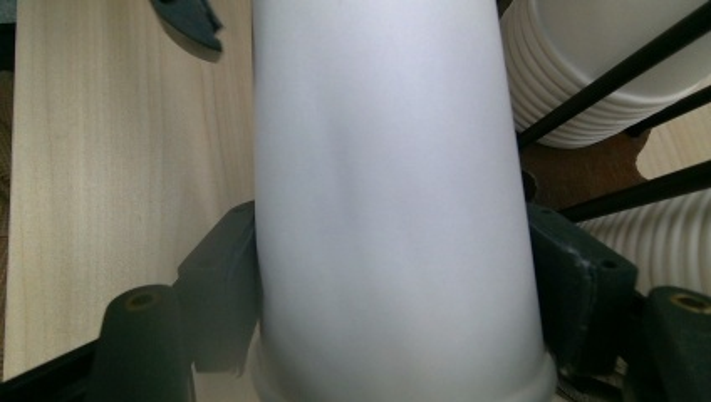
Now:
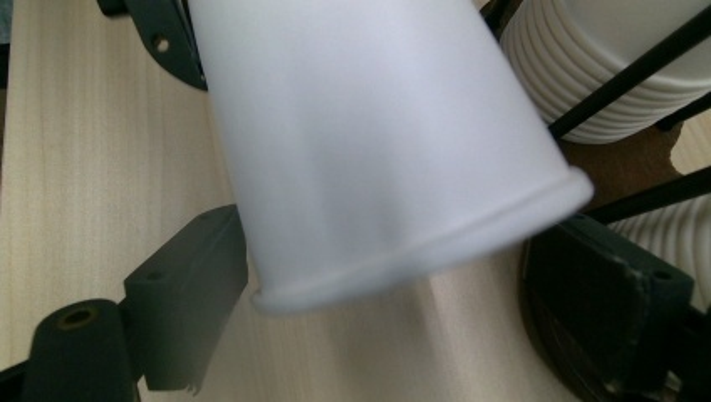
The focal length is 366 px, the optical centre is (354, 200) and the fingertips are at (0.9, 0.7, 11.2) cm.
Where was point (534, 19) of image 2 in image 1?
[513, 29]
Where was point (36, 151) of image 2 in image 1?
[42, 141]
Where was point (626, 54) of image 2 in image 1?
[591, 71]
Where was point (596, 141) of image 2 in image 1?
[567, 146]
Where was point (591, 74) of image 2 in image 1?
[560, 86]
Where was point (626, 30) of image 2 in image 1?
[590, 50]
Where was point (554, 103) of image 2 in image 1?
[528, 109]
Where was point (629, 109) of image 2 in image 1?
[595, 120]
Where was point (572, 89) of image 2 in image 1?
[544, 98]
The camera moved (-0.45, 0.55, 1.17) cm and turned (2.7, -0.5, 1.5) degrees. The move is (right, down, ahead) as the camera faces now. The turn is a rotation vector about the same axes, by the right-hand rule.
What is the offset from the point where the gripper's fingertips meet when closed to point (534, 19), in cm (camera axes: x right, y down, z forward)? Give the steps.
Match in image 1: (513, 29)
Lens distortion: small
Without the rotation = (513, 29) rotated by (-2.7, 0.5, -1.5) degrees = (509, 45)
Parallax in y = 45 - 19 = 26 px
Pixels from centre = 45 - 200 = -155 px
Depth = (focal length × move down - pixels from centre × move ahead) / parallax = (366 × 0.55 - (-155) × 1.17) / 26 = (201.3 - (-181.35)) / 26 = 382.65 / 26 = 14.7 cm
Right of the camera = (x - centre x) × depth / focal length = (534 - 354) × 14.7 / 366 = 7.2 cm
Down from the camera = (y - centre y) × depth / focal length = (19 - 200) × 14.7 / 366 = -7.3 cm
Offset = (right, down, depth) - fingertips = (7.2, -7.3, 14.7) - (0.9, 0.7, 11.2) = (6.3, -8.0, 3.5) cm
Would closing now pinch that exact spot? no
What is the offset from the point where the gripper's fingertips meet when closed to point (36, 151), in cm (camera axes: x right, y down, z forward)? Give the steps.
Match in image 1: (42, 141)
Lens distortion: small
Without the rotation = (42, 141) rotated by (-2.7, 0.5, -1.5) degrees = (48, 167)
Parallax in y = 167 - 151 = 16 px
Pixels from centre = 167 - 200 = -33 px
Depth = (focal length × move down - pixels from centre × move ahead) / parallax = (366 × 0.55 - (-33) × 1.17) / 16 = (201.3 - (-38.61)) / 16 = 239.91 / 16 = 15.0 cm
Right of the camera ≈ -13.2 cm
Down from the camera ≈ -2.0 cm
Offset = (right, down, depth) - fingertips = (-13.2, -2.0, 15.0) - (0.9, 0.7, 11.2) = (-14.1, -2.7, 3.8) cm
Would closing now pinch that exact spot? no
